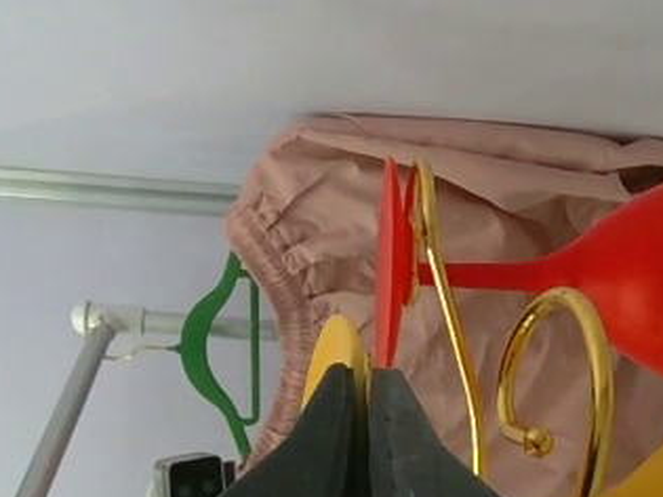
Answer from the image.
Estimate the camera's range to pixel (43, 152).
90.5 centimeters
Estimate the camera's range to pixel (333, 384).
12.9 centimeters
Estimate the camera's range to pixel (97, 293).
99.1 centimeters
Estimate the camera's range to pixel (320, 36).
61.2 centimeters
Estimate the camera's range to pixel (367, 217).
75.6 centimeters
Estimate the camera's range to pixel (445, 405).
81.0 centimeters
